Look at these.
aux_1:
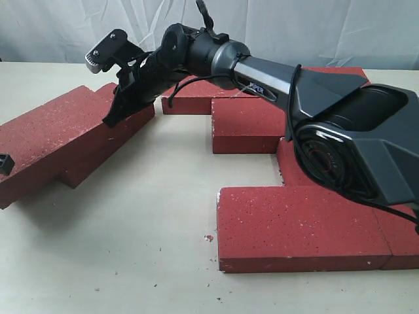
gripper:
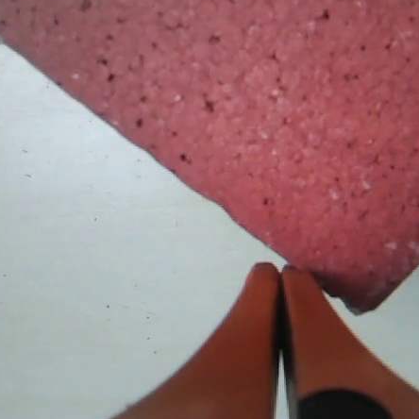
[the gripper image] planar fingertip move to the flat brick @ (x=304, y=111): Right: 1 centimeter; up: 5 centimeters
